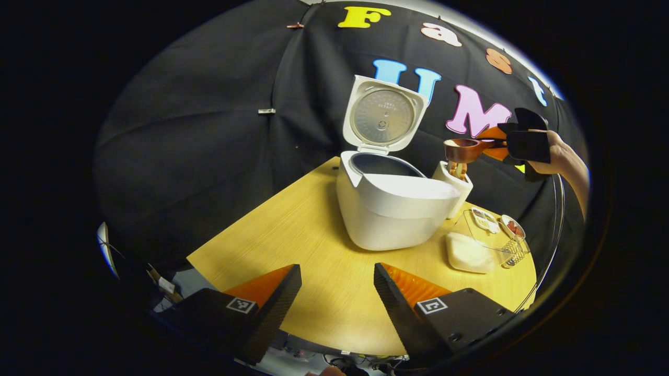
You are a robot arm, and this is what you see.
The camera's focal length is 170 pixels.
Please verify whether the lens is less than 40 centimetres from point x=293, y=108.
No
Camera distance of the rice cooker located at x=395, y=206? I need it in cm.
About 25.1 centimetres
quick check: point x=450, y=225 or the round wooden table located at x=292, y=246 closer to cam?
The round wooden table located at x=292, y=246
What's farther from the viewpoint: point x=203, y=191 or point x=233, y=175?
Point x=233, y=175
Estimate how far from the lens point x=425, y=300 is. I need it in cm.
About 7.1 centimetres
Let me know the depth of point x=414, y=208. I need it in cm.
About 25.7 centimetres
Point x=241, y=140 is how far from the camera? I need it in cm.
About 67.2 centimetres
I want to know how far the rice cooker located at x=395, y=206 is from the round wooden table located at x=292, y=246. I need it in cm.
About 22.6 centimetres
